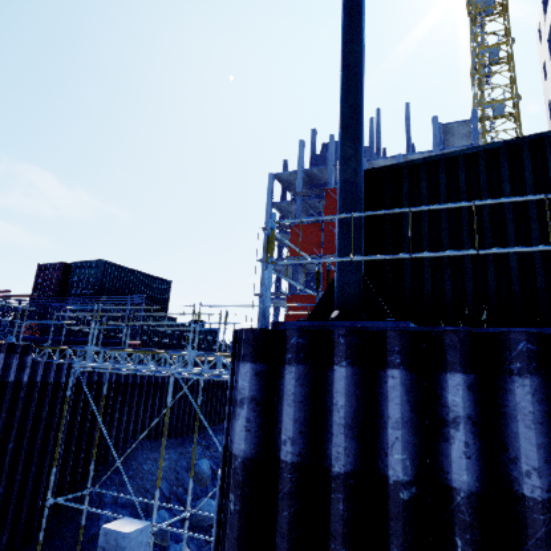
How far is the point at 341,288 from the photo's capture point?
4942 millimetres

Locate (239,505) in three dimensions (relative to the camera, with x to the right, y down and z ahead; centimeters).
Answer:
(-33, 214, 416)

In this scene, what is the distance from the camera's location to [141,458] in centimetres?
1931

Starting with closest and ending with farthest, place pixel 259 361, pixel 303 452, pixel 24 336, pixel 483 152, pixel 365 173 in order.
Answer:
pixel 303 452 → pixel 259 361 → pixel 483 152 → pixel 365 173 → pixel 24 336

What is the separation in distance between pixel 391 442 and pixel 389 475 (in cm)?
26

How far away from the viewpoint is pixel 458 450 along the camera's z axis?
11.4 feet

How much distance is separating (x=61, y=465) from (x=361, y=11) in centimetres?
1773

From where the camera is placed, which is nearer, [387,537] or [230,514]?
[387,537]

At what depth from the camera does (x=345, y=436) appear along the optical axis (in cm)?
389

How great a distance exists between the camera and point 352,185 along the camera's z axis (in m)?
5.18

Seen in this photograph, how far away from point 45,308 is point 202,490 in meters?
12.6

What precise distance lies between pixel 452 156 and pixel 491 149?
0.49m

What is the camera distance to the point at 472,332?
3692 mm

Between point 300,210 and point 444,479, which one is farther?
point 300,210

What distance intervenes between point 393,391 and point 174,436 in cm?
2075

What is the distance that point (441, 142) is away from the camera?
5292 cm

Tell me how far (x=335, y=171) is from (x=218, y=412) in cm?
3464

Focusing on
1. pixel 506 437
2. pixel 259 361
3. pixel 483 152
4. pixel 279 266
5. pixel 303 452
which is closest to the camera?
pixel 506 437

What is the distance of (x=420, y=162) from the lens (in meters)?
5.89

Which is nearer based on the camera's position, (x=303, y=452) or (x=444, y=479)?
(x=444, y=479)

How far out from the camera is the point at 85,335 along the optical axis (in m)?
21.8

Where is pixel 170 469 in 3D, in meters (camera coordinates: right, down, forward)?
(-4.69, 8.66, 19.94)

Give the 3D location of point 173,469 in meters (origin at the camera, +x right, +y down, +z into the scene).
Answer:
(-4.60, 8.71, 20.05)
